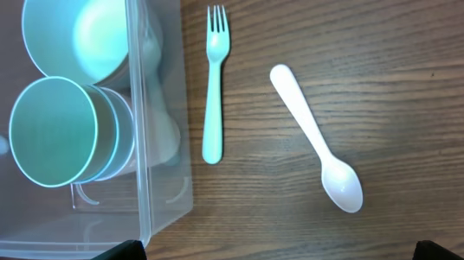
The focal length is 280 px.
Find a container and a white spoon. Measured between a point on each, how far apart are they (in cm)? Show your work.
Container: pixel (41, 217), depth ≈ 35.1 cm
White spoon: pixel (339, 178), depth ≈ 26.6 cm
Offset across the image ≈ 36.1 cm
Depth offset = 35.1 − 26.6 = 8.5 cm
Total distance = √(offset across the image² + depth offset²) = √(36.1² + 8.5²) = 37.1 cm
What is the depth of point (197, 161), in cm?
30.6
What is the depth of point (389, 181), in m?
0.267
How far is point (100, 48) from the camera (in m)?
0.302
